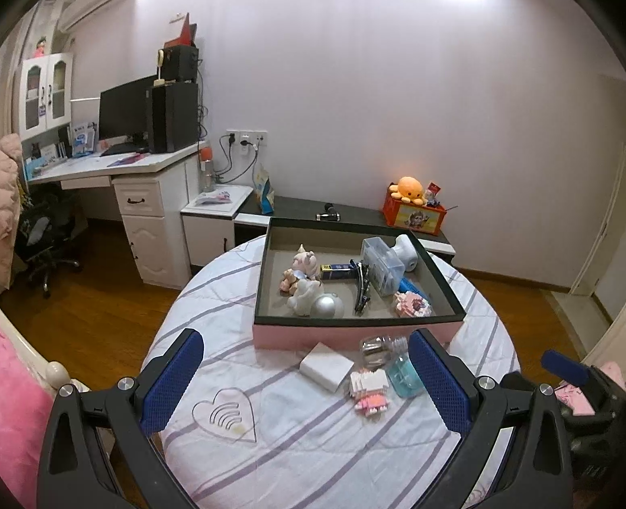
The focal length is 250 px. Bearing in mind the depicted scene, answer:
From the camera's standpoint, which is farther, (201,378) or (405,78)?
(405,78)

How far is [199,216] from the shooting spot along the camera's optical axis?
1.142m

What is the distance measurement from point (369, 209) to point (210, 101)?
115.7 cm

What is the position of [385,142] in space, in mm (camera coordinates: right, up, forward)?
(411, 628, 1262)

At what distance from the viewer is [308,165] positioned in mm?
1363

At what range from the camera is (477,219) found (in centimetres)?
146.0

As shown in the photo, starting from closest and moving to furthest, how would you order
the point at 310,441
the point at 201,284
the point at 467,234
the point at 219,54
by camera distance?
the point at 310,441 → the point at 201,284 → the point at 219,54 → the point at 467,234

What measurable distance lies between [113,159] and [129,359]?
104.6 cm

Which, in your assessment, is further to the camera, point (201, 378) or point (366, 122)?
point (366, 122)

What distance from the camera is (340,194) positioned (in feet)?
4.747

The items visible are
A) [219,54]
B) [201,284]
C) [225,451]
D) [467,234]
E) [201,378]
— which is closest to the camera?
[225,451]

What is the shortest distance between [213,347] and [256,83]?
53.27 inches

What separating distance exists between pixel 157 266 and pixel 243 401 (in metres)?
1.226

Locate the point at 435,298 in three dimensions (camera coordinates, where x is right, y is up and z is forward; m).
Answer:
(0.198, -0.070, 0.361)

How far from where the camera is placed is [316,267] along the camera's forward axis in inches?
14.99

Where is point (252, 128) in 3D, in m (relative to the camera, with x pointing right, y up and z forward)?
(-0.334, 0.718, 1.249)

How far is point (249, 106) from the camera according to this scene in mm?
1178

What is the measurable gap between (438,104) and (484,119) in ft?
1.130

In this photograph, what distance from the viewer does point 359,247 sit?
0.482 m

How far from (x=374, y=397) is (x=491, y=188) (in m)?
1.700

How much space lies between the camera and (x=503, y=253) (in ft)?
5.193

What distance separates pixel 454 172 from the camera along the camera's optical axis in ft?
4.288

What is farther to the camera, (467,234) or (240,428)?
(467,234)
